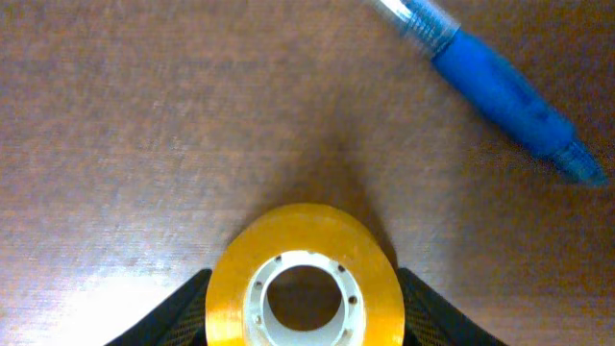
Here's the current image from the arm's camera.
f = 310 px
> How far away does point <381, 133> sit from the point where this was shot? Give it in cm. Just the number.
9.5
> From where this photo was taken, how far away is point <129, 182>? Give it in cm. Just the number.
10.1
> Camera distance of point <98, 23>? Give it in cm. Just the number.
9.5
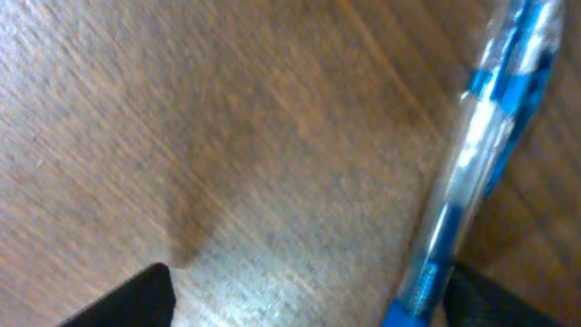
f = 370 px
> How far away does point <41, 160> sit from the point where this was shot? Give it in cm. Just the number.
9.7
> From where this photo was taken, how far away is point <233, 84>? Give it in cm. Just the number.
8.5
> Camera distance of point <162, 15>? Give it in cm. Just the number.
8.1
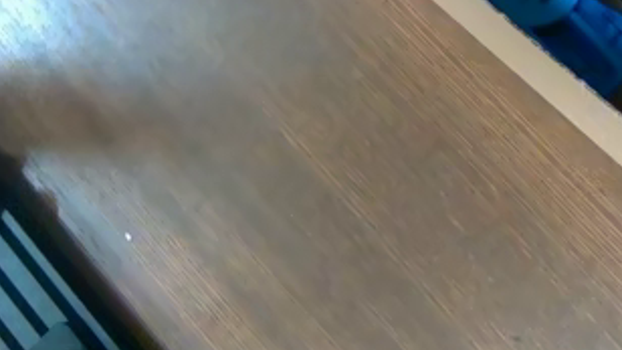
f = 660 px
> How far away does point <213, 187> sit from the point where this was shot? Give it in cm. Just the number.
41.9
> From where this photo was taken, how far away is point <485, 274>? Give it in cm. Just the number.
35.7
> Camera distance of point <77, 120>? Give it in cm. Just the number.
45.6
